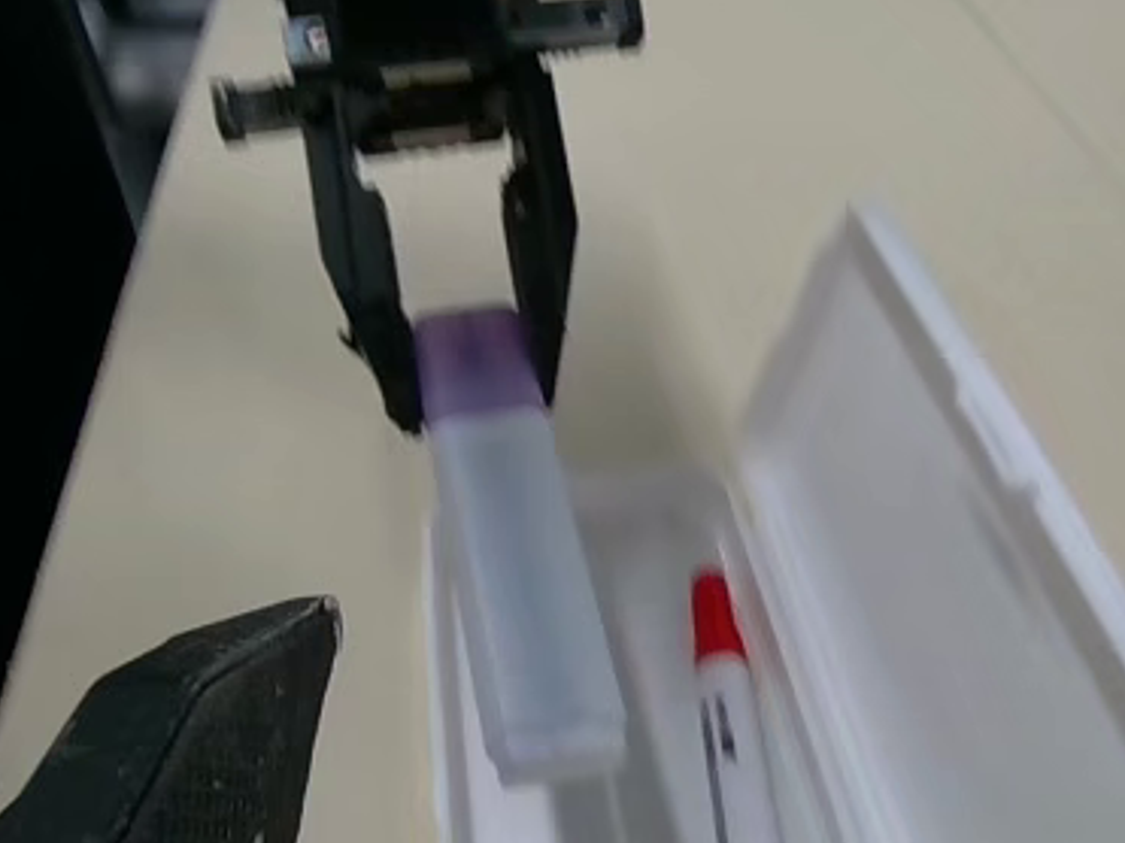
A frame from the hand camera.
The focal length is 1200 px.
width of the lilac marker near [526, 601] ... 1.0 inches
